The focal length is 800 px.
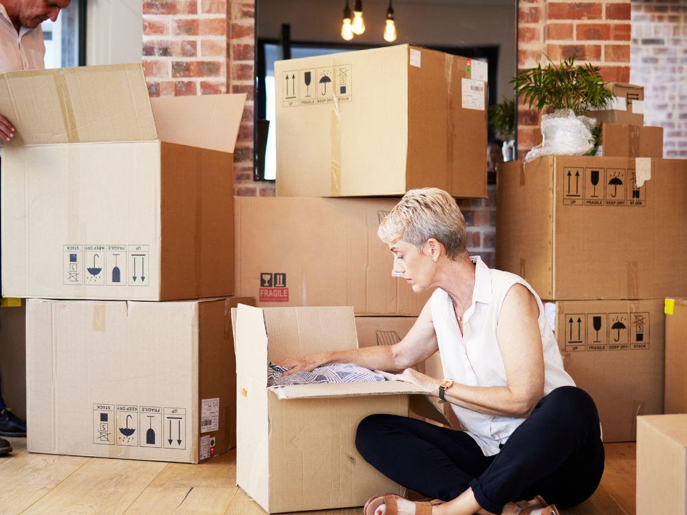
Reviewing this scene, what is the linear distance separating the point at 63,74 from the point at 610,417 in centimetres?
196

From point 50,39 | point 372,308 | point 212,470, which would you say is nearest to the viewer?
point 212,470

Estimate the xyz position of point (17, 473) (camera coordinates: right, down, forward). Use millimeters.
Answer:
(-874, 582, 2204)

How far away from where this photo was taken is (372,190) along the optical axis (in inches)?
100

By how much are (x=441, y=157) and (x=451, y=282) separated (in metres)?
0.79

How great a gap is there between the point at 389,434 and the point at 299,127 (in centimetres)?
125

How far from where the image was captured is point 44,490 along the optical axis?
6.74ft

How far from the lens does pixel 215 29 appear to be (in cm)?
310

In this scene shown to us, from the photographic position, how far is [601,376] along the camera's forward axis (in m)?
2.54

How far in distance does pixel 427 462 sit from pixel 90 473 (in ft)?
3.23

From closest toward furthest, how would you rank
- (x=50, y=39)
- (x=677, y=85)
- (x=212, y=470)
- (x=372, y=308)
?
(x=212, y=470)
(x=372, y=308)
(x=50, y=39)
(x=677, y=85)

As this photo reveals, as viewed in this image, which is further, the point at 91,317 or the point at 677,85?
the point at 677,85

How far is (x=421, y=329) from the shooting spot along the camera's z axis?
6.68 ft

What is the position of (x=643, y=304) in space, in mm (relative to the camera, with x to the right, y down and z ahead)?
(979, 154, 2546)

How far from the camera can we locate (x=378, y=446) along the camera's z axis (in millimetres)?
1814

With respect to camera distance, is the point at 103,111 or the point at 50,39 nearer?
the point at 103,111

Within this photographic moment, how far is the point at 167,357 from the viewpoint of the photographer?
2305 millimetres

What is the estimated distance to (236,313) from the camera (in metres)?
2.09

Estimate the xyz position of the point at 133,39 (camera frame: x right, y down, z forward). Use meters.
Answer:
(-1.41, -1.47, 5.48)

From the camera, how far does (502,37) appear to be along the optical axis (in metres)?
3.15

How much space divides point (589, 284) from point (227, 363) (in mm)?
1167

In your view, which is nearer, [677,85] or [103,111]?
[103,111]

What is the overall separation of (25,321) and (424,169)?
1.32m
